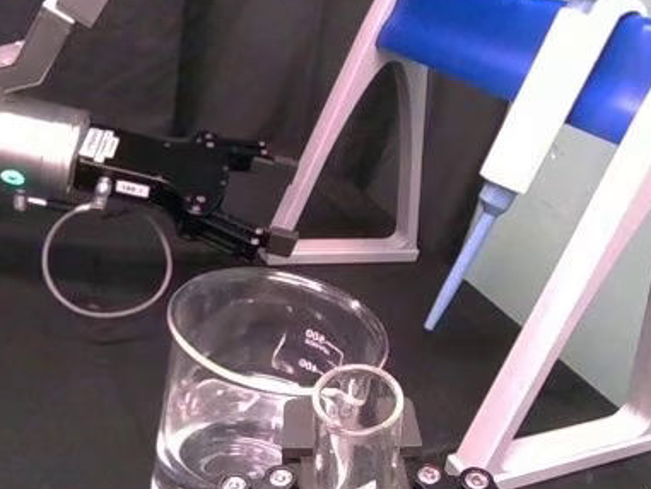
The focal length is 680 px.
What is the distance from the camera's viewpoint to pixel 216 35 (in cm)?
88.2

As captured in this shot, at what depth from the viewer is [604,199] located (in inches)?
13.83

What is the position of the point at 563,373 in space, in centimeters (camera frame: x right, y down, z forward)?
(19.2, 10.4, 56.1)

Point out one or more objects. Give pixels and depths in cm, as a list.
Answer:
- tube (359, 462): 13.2 cm

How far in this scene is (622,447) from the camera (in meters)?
0.461

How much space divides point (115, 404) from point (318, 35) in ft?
2.167

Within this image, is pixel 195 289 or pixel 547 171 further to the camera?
pixel 547 171

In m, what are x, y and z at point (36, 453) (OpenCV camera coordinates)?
(-0.154, 0.111, 0.358)

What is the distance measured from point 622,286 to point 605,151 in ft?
0.576

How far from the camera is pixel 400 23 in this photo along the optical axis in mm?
539

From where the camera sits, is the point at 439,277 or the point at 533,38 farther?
the point at 439,277

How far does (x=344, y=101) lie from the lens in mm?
573

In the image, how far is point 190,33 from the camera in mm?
870

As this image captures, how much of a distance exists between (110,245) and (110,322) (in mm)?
118

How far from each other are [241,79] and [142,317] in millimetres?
519

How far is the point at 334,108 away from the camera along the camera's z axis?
0.578m

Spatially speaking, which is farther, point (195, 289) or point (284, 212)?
point (284, 212)

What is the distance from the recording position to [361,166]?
105.0cm
